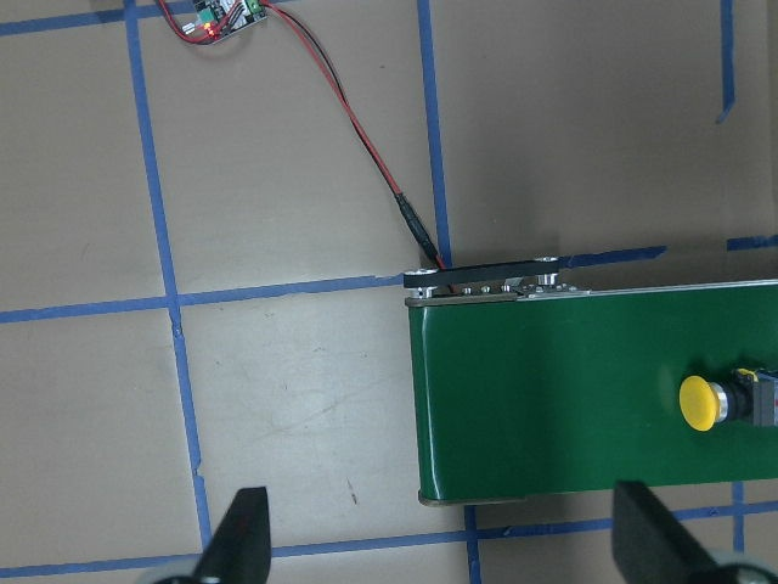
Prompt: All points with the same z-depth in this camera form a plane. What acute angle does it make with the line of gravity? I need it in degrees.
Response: 83 degrees

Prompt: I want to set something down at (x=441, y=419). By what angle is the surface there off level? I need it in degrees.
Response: 1 degree

